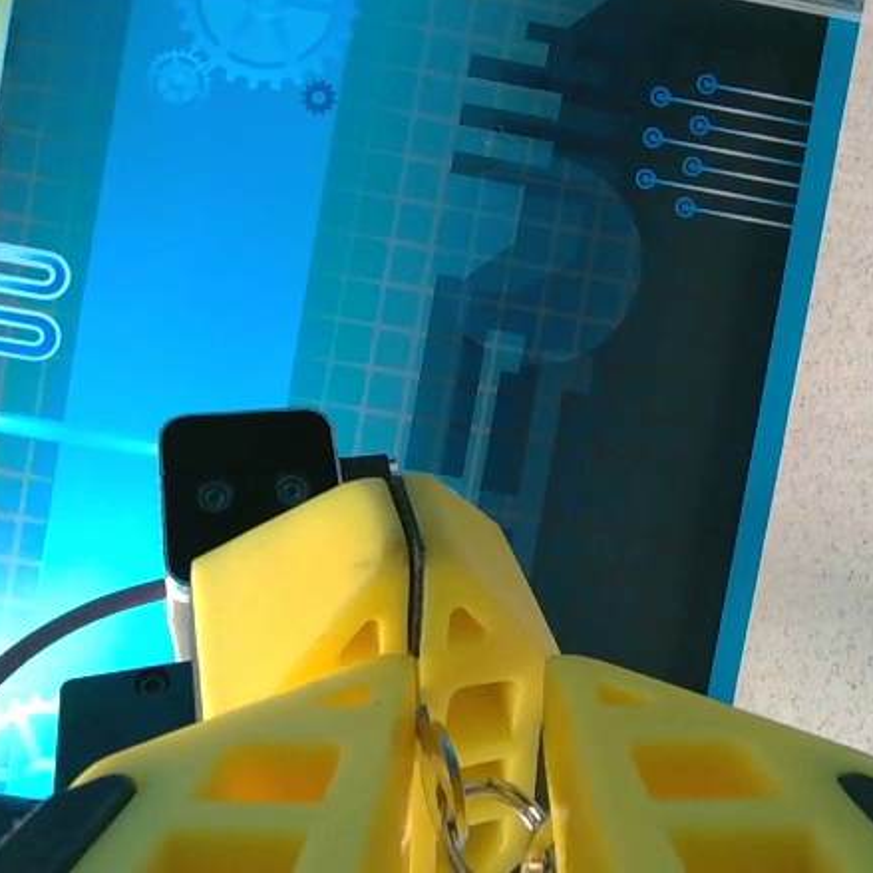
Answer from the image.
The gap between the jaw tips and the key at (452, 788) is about 0.7 inches.
